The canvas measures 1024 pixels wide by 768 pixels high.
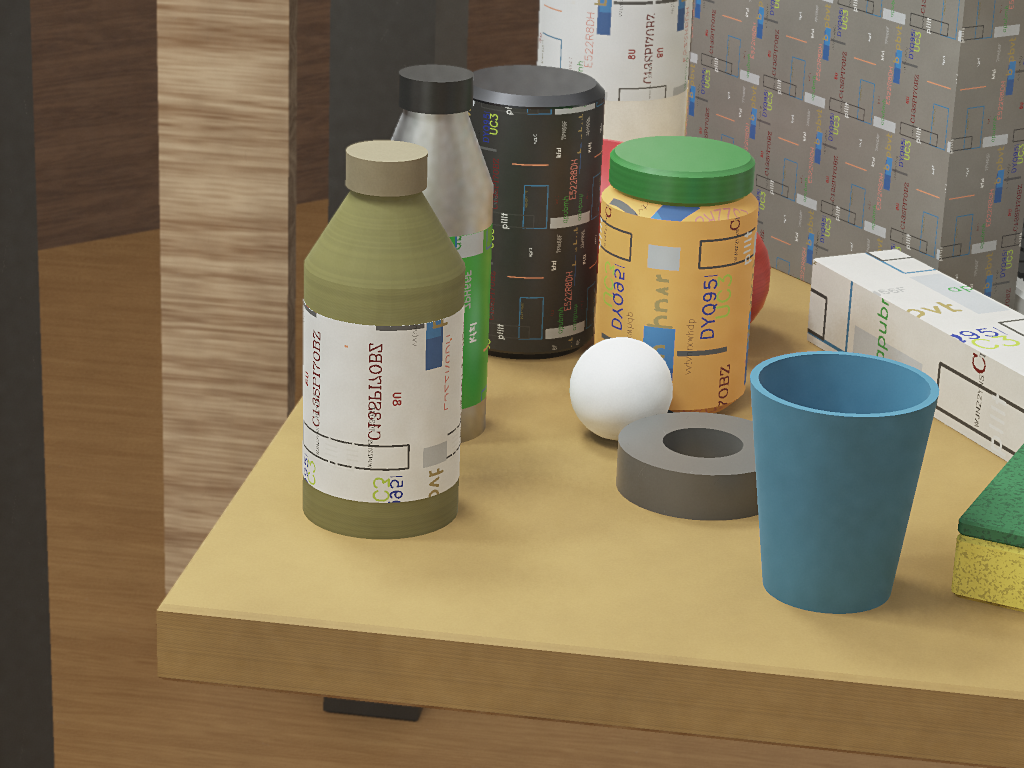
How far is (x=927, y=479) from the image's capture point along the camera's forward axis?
3.325ft

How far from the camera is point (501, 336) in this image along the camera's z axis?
1123 mm

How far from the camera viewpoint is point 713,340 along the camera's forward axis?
41.46 inches

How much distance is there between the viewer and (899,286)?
44.00 inches

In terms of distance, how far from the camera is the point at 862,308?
1120mm

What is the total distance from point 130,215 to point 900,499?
141.10 inches

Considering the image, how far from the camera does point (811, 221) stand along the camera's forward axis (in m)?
1.238

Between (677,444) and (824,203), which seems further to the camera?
(824,203)

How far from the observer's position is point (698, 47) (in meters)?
1.293

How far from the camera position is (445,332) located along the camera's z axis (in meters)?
0.922

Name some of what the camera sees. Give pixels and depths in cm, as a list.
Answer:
- ball (619, 385): 101.6 cm

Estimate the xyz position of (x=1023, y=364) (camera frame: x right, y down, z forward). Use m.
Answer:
(0.210, -0.008, 1.026)

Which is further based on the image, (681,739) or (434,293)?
(681,739)

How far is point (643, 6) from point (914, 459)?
586mm

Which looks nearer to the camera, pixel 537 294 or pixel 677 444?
pixel 677 444

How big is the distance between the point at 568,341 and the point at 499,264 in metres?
0.049

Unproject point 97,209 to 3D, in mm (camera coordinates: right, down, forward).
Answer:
(-714, -301, 4310)

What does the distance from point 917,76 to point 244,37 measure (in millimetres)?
1563
